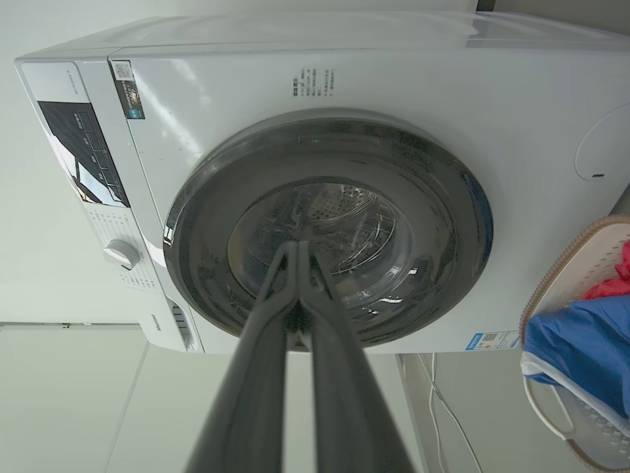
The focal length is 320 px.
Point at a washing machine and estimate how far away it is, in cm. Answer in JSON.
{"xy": [415, 138], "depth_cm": 35.3}
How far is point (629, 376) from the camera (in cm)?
37.7
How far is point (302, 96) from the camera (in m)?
0.371
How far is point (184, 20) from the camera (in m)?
0.662
